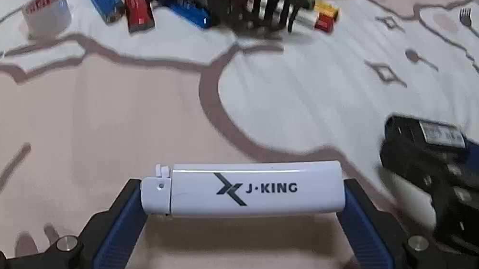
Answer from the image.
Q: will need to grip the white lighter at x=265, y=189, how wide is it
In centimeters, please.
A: Roughly 1.9 cm
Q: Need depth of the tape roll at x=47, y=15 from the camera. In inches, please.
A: Roughly 7.9 in
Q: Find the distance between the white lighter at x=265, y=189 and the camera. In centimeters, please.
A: Roughly 10.3 cm
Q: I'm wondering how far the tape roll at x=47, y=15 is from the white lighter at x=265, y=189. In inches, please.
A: Roughly 8.8 in
